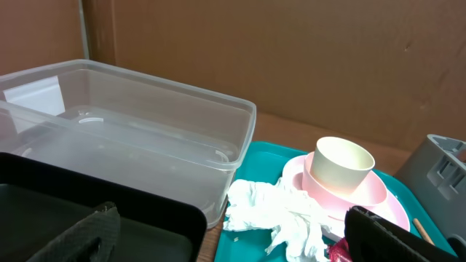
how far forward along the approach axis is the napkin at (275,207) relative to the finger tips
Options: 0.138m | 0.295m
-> 0.138m
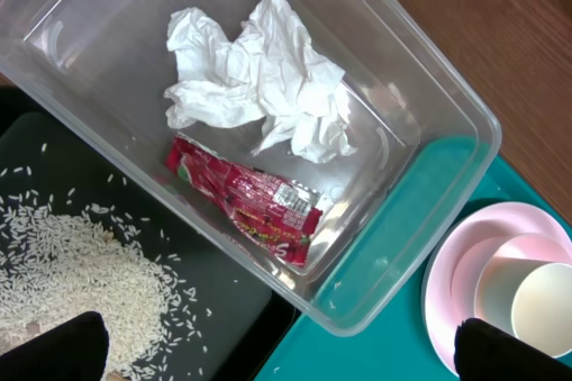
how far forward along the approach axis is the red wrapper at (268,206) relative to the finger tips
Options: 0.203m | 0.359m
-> 0.203m
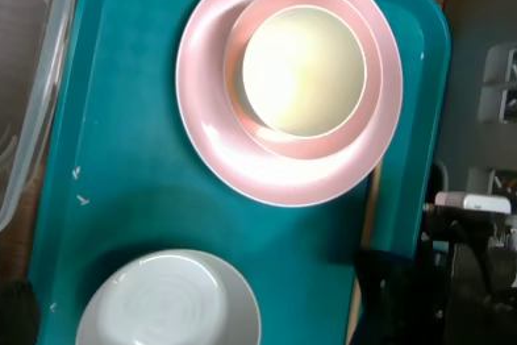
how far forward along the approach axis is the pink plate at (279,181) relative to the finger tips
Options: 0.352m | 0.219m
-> 0.219m
